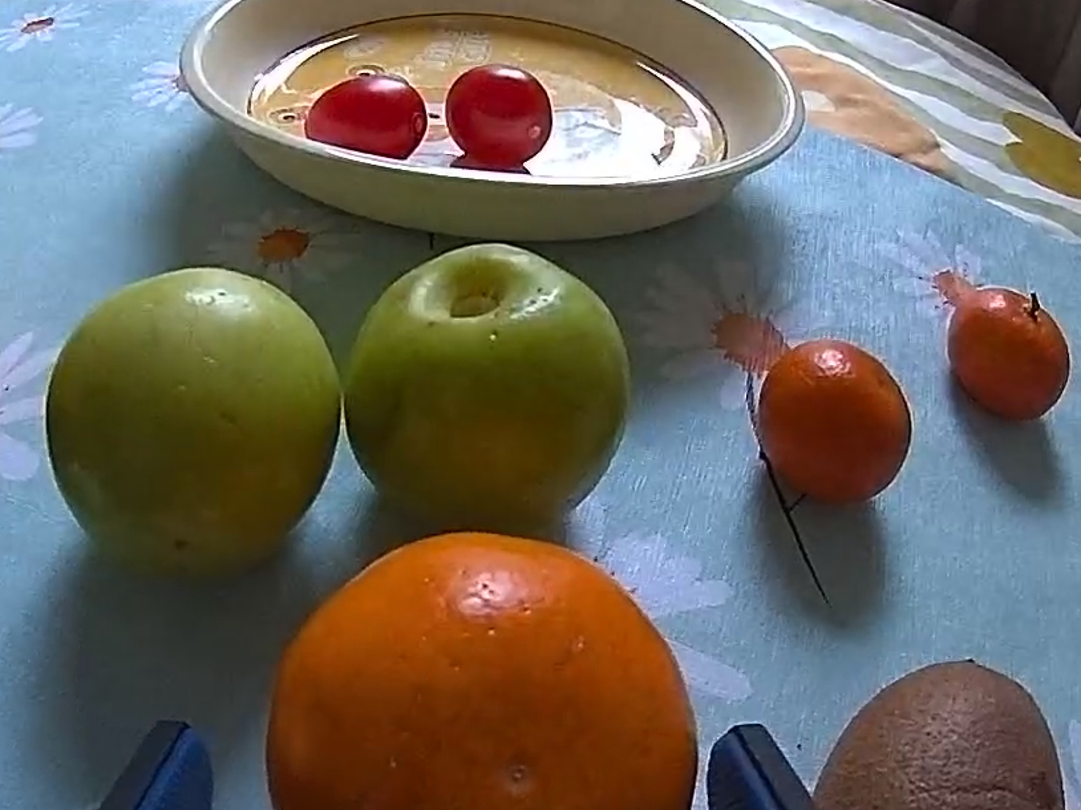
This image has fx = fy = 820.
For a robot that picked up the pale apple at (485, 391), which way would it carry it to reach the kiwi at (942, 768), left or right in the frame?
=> right
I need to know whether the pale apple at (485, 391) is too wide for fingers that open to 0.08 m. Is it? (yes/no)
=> no
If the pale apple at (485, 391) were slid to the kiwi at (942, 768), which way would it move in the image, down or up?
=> down
